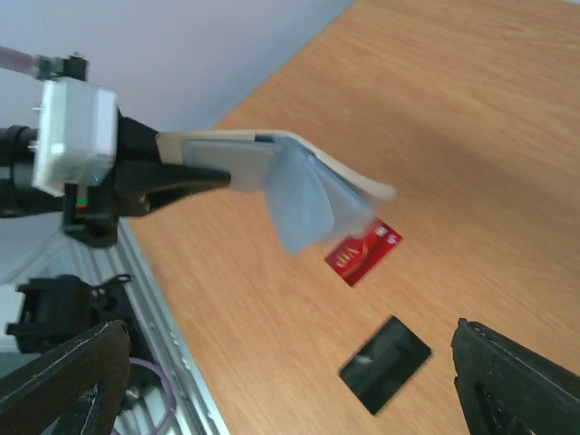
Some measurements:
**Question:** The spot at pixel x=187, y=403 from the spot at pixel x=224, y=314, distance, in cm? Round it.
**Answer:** Around 11 cm

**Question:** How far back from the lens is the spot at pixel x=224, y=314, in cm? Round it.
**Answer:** Around 47 cm

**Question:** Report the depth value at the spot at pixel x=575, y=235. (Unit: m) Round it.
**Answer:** Around 0.35 m

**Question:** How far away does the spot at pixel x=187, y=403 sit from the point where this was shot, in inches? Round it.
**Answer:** Around 17 in

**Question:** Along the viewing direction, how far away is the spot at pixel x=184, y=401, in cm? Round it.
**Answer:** Around 43 cm

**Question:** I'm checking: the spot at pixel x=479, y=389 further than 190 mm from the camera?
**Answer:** No

